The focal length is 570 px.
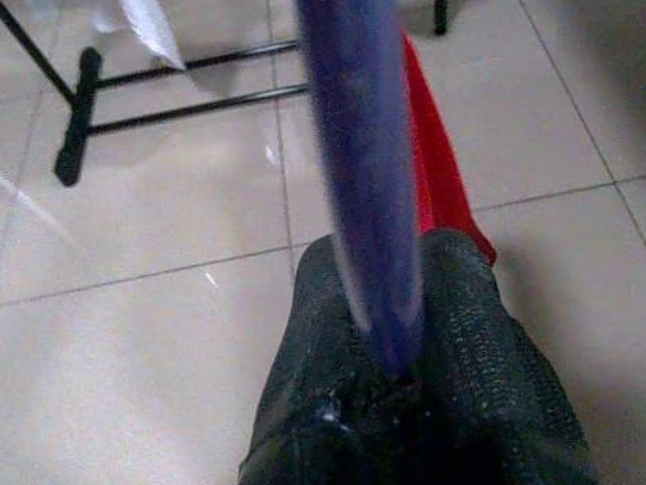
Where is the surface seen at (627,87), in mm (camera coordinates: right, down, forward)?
(532, -270, 942)

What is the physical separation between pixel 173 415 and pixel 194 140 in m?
0.513

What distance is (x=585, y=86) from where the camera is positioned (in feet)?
3.157

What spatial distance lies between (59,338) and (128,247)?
0.180m

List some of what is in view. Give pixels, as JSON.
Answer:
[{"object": "purple hanger", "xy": [356, 142]}]

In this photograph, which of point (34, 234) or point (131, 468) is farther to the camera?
point (34, 234)

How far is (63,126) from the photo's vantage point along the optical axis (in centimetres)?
119.9

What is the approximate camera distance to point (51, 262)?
1.027 metres

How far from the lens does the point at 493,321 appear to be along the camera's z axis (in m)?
0.064

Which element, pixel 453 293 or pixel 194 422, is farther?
pixel 194 422

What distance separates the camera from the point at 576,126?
3.042ft

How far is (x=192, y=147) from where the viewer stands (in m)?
1.089

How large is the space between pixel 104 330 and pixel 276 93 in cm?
53.1

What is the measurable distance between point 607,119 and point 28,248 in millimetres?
1042

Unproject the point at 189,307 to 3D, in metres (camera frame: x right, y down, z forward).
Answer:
(-0.208, 0.102, 0.921)

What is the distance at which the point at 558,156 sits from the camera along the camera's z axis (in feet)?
2.982

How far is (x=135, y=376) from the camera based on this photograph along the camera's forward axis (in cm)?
88.7

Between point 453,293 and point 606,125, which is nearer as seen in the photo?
point 453,293
